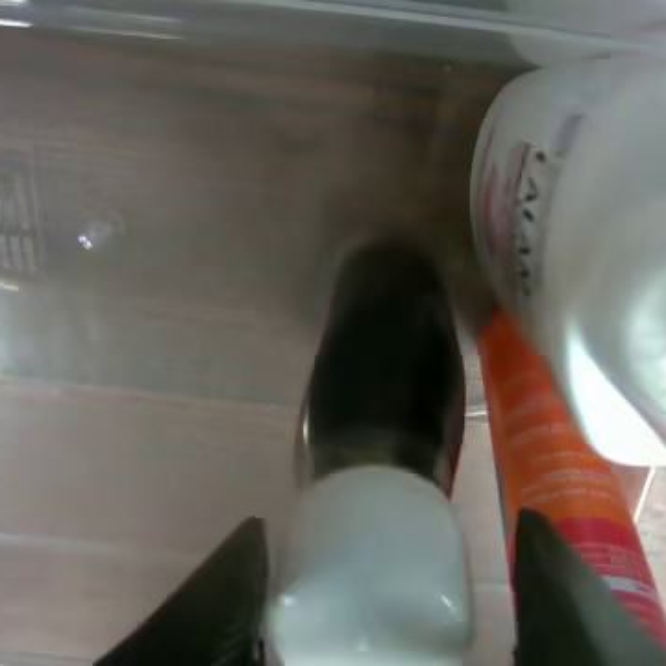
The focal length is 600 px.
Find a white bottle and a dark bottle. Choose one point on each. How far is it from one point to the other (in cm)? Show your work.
White bottle: pixel (616, 221), depth ≈ 7.7 cm
Dark bottle: pixel (378, 378), depth ≈ 11.6 cm
Gap across the image ≈ 3.8 cm
Depth gap = 11.6 - 7.7 = 3.9 cm
Distance = sqrt(gap across the image^2 + depth gap^2) = sqrt(3.8^2 + 3.9^2) = 5.4 cm
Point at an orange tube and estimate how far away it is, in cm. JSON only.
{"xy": [559, 461], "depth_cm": 13.1}
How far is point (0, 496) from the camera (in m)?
0.227
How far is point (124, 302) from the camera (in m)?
0.195
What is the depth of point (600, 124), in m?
0.081
